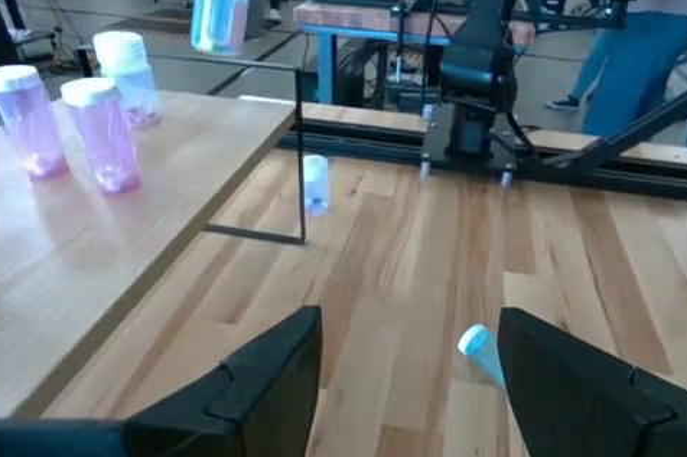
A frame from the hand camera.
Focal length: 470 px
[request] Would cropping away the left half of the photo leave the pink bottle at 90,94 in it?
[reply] No.
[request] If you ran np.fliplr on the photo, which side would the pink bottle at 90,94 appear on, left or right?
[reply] Right.
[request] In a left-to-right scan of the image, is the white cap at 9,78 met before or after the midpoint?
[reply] Before.
